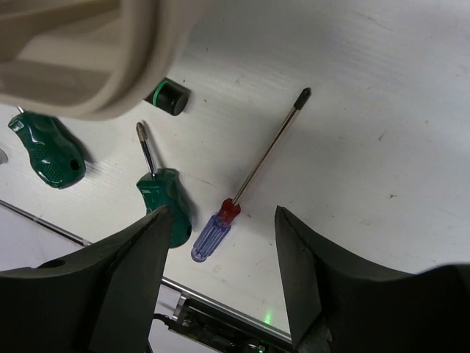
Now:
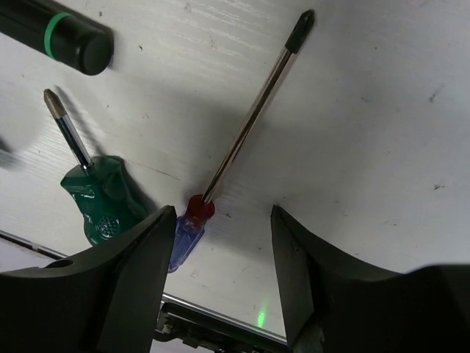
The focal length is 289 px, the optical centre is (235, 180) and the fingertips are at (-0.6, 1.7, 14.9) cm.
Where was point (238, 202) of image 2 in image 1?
[257, 206]
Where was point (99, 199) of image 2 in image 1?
[162, 198]
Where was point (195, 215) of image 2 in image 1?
[226, 212]
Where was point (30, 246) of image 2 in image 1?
[81, 242]
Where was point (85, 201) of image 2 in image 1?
[151, 199]
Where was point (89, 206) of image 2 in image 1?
[153, 202]
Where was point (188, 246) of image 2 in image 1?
[217, 239]
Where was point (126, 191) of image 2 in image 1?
[178, 194]
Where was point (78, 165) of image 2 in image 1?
[148, 173]
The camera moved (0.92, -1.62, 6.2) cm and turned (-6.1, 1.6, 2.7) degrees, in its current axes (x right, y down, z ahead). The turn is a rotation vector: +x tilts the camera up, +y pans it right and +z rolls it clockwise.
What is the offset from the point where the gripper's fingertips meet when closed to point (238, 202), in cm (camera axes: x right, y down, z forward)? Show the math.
Same point in image 1: (257, 206)
Lens distortion: small
Corrected for the turn = (257, 206) rotated by (6.1, -1.6, -2.7) degrees = (249, 174)
Parallax in y = 174 - 202 = -28 px
Pixels from centre = 174 - 180 = -6 px
Depth = (focal length · move down - pixels from centre · move ahead) / parallax = (289 · (-1.62) - (-6) · 6.2) / (-28) = (-468.18 - (-37.2)) / (-28) = -430.98 / (-28) = 15.4 cm
Right of the camera = (x - centre x) · depth / focal length = (238 - 235) · 15.4 / 289 = 0.2 cm
Down from the camera = (y - centre y) · depth / focal length = (202 - 180) · 15.4 / 289 = 1.2 cm
From the fingertips = (right, down, depth) - fingertips = (0.2, 1.2, 15.4) - (-0.6, 1.7, 14.9) = (0.8, -0.5, 0.5) cm
If I closed now, would that point be between the fingertips? maybe
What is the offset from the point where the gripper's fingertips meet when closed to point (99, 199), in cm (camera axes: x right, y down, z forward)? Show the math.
Same point in image 1: (162, 198)
Lens distortion: small
Corrected for the turn = (162, 198) rotated by (6.1, -1.6, -2.7) degrees = (154, 171)
Parallax in x = 154 - 99 = 55 px
Pixels from centre = 154 - 235 = -81 px
Depth = (focal length · move right - pixels from centre · move ahead) / parallax = (289 · 0.92 - (-81) · 6.2) / 55 = (265.88 - (-502.2)) / 55 = 768.08 / 55 = 14.0 cm
Right of the camera = (x - centre x) · depth / focal length = (99 - 235) · 14.0 / 289 = -6.6 cm
Down from the camera = (y - centre y) · depth / focal length = (199 - 180) · 14.0 / 289 = 0.9 cm
From the fingertips = (right, down, depth) - fingertips = (-6.6, 0.9, 14.0) - (-0.6, 1.7, 14.9) = (-6.0, -0.8, -0.9) cm
If I closed now, would that point be between the fingertips? no
